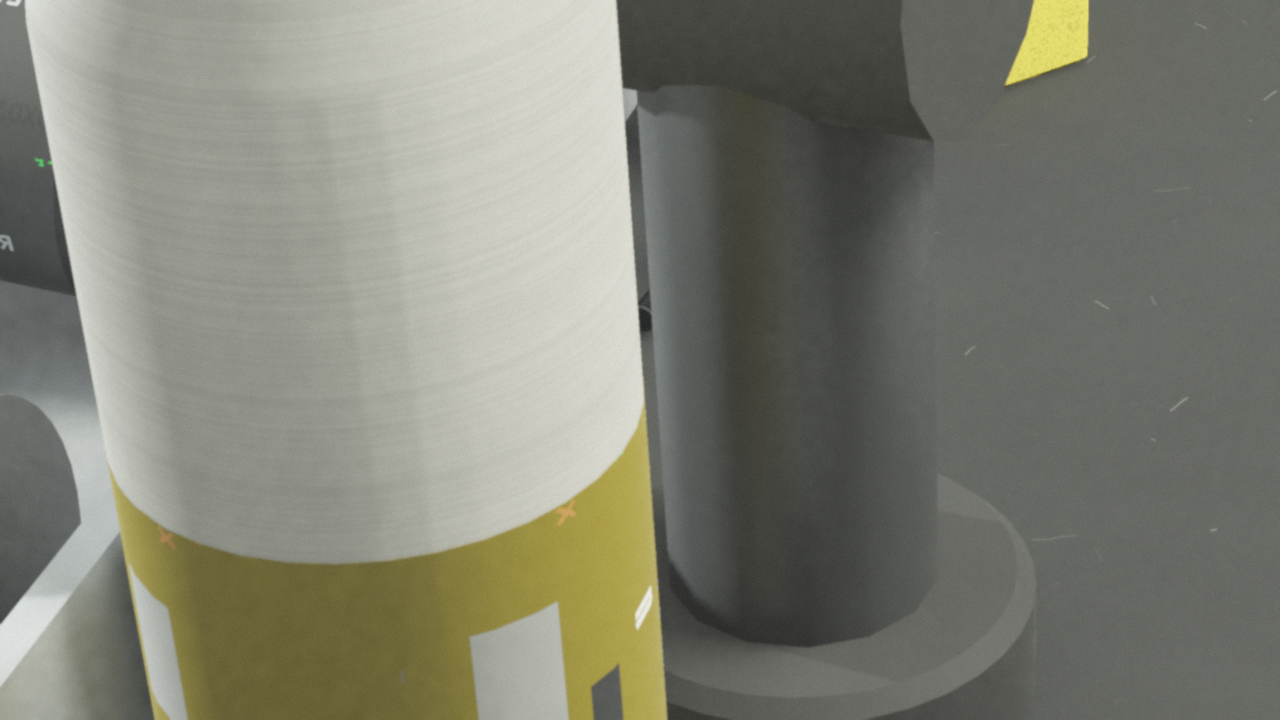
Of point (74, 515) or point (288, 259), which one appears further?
point (74, 515)

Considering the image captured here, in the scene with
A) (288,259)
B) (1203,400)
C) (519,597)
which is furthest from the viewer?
(1203,400)

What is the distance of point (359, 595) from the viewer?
1.474 ft

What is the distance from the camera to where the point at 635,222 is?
85.5 centimetres

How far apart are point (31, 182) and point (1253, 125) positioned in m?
0.364

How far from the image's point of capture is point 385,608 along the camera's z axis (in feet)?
1.479

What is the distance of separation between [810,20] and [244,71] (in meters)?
0.150

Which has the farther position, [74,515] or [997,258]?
[997,258]

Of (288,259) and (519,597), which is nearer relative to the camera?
(288,259)

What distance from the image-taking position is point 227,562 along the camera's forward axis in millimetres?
452

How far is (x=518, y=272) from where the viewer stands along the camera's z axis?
0.432 metres

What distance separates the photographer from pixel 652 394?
77.4cm

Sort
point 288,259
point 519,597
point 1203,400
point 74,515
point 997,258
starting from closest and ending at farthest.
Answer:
point 288,259 < point 519,597 < point 74,515 < point 1203,400 < point 997,258

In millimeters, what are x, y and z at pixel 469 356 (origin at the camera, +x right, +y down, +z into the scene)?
(-25, -1, 433)

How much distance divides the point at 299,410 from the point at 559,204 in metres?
0.049

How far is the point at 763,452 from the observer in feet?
1.955

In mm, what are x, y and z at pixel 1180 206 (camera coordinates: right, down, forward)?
(154, -44, 843)

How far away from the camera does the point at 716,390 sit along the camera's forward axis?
0.593 m

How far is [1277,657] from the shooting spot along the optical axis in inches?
26.12

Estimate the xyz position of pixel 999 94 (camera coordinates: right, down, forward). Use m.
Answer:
(0.070, -0.052, 0.574)

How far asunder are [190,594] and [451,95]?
99 mm

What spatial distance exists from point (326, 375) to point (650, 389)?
0.351 m

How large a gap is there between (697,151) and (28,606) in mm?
159
